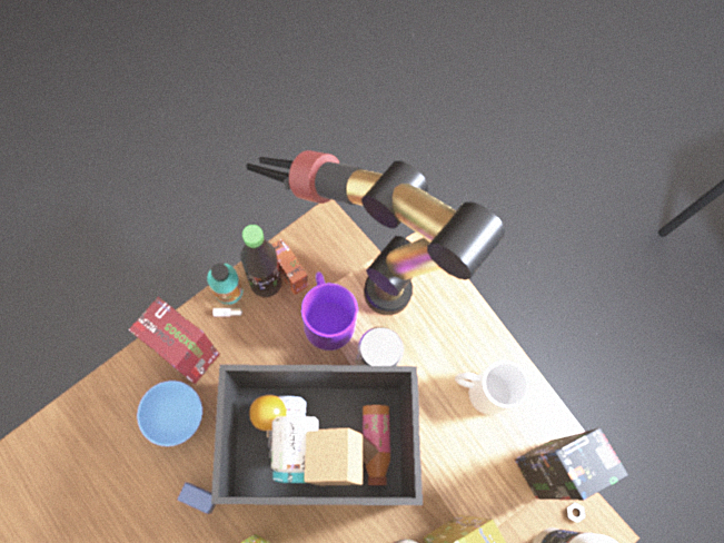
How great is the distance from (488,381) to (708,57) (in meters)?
1.759

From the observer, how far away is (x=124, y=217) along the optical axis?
1.956 meters

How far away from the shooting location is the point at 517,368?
1.047 m

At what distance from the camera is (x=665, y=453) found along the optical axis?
5.948 feet

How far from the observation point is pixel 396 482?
1.069 metres

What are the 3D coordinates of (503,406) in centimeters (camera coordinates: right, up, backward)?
(22.4, -21.5, -101.8)

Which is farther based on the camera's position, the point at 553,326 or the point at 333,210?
the point at 553,326

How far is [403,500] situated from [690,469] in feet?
4.133

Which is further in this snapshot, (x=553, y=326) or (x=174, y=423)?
(x=553, y=326)

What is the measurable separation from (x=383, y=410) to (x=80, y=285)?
1.213 metres

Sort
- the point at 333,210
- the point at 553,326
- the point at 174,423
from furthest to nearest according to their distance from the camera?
the point at 553,326
the point at 333,210
the point at 174,423

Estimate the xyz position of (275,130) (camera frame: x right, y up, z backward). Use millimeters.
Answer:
(-285, 461, -2086)

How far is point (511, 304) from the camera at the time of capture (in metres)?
1.933

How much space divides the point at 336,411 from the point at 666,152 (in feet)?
5.225

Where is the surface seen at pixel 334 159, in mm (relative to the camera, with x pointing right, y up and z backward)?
(-45, 178, -1017)

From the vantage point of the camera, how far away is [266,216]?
1.984 m

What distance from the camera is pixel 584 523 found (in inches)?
42.09

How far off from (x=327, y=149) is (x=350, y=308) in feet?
3.476

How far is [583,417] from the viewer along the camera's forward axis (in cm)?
183.2

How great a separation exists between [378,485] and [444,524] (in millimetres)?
123

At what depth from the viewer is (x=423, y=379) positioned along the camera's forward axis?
3.714 ft

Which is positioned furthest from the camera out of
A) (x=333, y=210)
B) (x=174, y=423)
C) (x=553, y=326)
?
(x=553, y=326)
